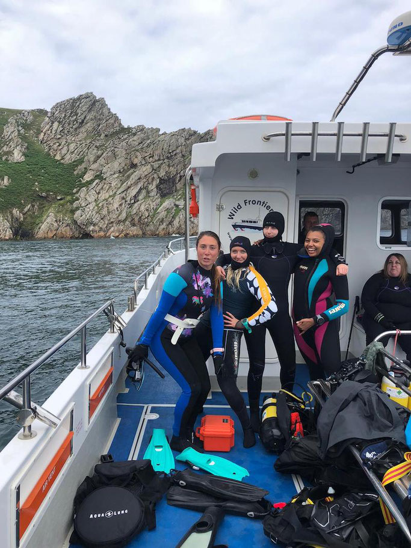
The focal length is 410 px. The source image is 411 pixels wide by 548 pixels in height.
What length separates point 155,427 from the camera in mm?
3330

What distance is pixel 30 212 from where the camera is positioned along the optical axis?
2721 inches

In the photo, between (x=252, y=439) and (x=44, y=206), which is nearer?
(x=252, y=439)

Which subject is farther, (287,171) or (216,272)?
(287,171)

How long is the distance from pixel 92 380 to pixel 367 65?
342cm

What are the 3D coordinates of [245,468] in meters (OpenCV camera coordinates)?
(0.27, 1.33, 2.78)

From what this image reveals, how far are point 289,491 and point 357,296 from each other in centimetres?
242

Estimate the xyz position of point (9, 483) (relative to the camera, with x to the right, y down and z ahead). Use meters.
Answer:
(-0.72, 0.77, 1.49)

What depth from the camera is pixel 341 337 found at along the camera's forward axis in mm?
4527

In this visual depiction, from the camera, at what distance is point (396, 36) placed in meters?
3.16

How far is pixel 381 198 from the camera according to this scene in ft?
14.1

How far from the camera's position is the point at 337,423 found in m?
2.09

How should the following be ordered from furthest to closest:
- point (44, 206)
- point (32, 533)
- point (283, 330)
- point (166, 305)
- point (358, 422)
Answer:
point (44, 206), point (283, 330), point (166, 305), point (358, 422), point (32, 533)

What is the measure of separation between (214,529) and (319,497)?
600 mm

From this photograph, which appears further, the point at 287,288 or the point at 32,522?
the point at 287,288

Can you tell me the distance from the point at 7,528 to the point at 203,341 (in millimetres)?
2068

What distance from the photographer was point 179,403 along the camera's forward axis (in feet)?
9.59

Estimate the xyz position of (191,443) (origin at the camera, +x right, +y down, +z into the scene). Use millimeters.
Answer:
(-103, 1256, 3014)

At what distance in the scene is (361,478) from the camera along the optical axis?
2.12 metres

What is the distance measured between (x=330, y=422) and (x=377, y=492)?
14.7 inches

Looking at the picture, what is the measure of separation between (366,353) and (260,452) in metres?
1.07

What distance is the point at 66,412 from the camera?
6.97ft

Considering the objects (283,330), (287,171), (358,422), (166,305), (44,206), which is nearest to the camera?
(358,422)
